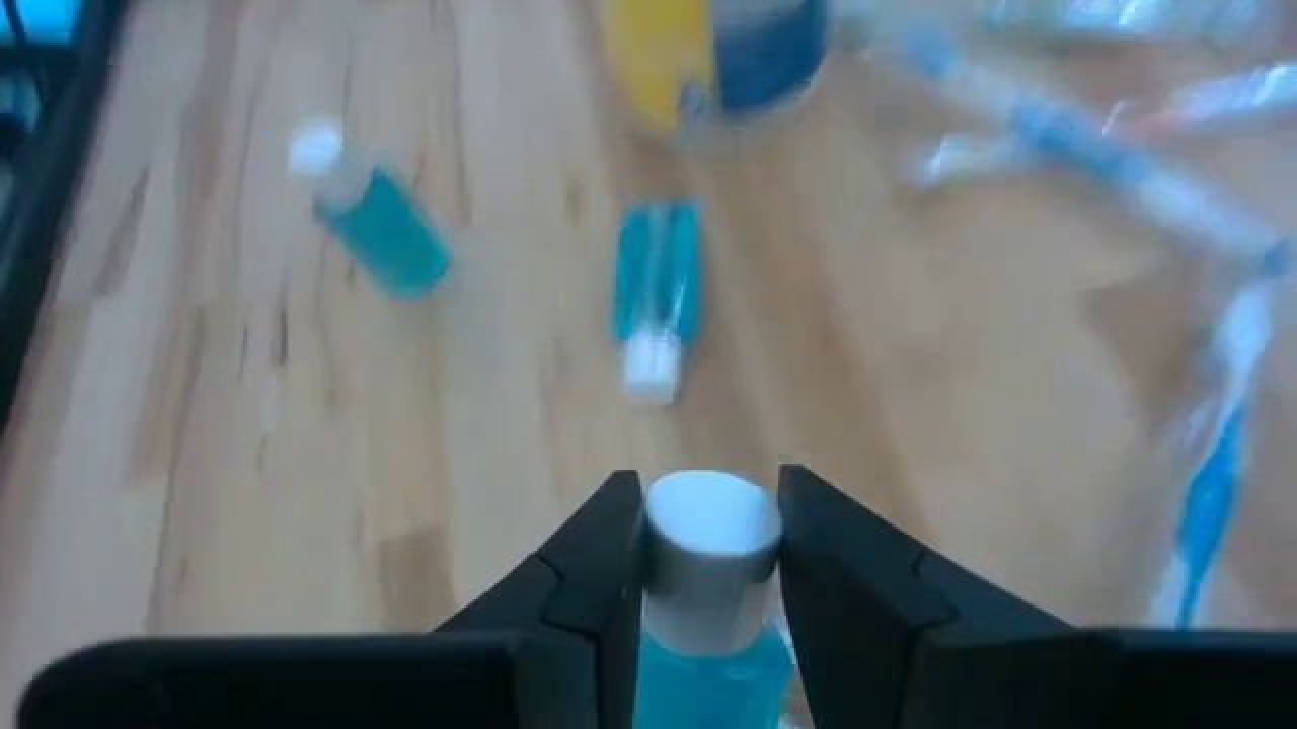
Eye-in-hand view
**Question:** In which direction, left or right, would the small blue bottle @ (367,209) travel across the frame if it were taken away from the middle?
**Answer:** Left

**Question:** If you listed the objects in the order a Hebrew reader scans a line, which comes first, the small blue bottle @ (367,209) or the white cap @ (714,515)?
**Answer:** The white cap

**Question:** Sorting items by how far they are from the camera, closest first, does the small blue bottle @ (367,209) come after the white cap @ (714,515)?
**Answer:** Yes

